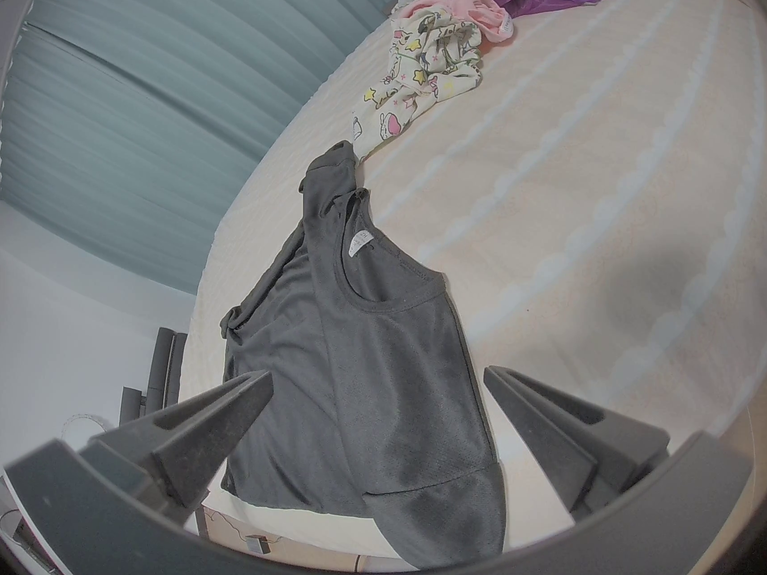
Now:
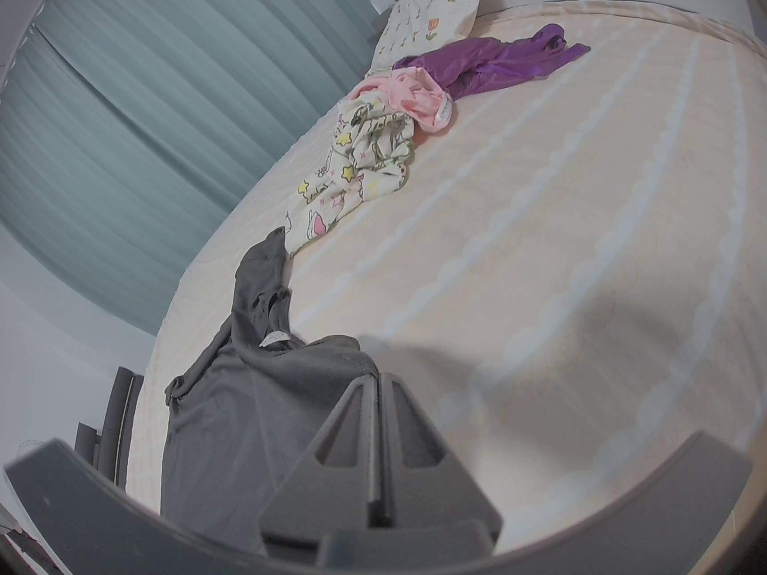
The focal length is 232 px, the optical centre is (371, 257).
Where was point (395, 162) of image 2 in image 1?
[468, 64]
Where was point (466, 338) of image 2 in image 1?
[581, 184]
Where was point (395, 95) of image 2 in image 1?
[458, 8]
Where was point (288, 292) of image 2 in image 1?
[366, 192]
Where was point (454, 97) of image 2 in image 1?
[511, 16]
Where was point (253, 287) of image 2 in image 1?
[325, 192]
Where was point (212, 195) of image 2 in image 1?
[239, 145]
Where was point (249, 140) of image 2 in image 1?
[273, 86]
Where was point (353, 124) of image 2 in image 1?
[421, 32]
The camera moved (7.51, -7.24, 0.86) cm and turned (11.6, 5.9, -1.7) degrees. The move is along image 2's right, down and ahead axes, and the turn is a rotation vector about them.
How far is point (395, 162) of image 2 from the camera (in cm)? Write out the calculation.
Same point in image 1: (468, 64)
Lens distortion: too large to triangulate
Depth by eye: about 28.1 cm
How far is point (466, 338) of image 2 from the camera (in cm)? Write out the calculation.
Same point in image 1: (581, 184)
Lens distortion: too large to triangulate
Depth by eye: about 14.0 cm
